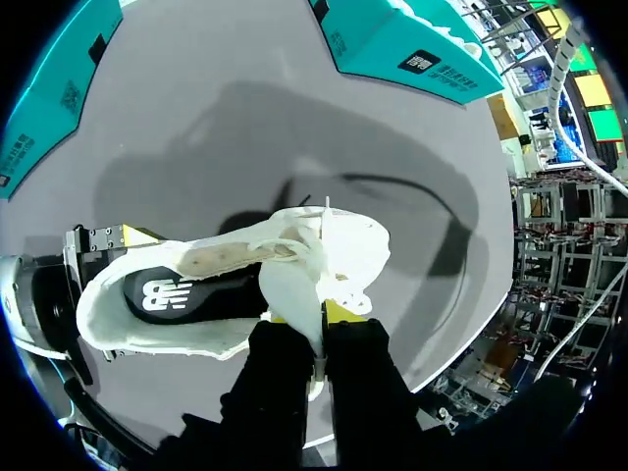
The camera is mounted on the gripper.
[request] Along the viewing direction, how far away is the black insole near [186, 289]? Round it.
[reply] 0.15 metres
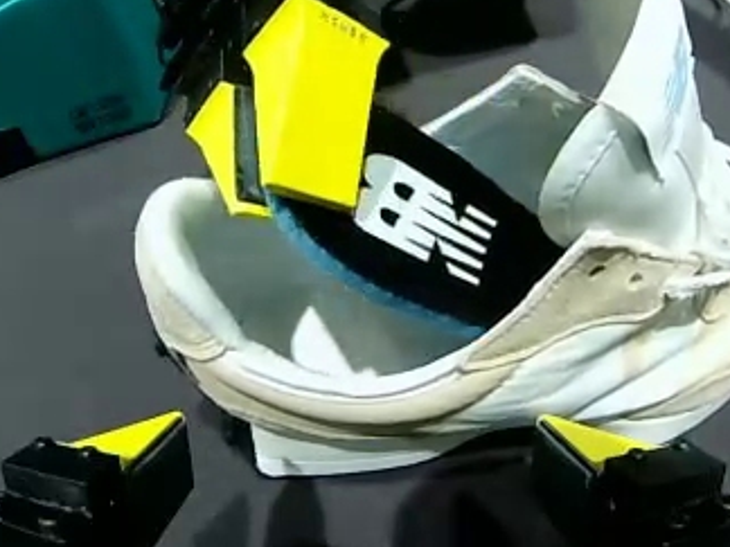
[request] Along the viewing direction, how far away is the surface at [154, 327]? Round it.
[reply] 0.23 metres
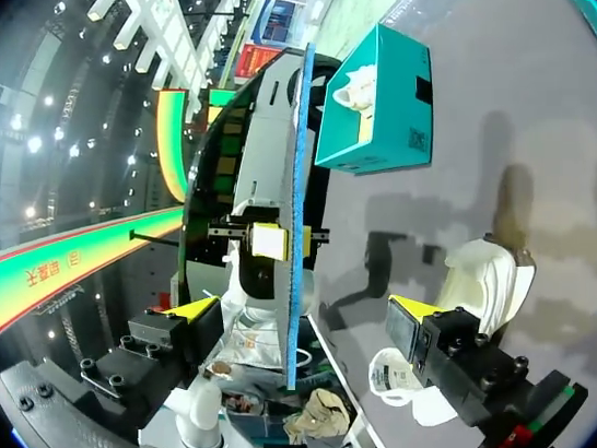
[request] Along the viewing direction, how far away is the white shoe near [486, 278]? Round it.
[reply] 0.16 metres
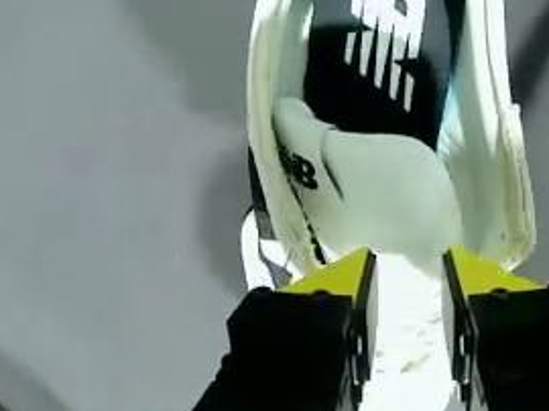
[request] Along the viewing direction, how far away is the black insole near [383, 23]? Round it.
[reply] 0.15 metres
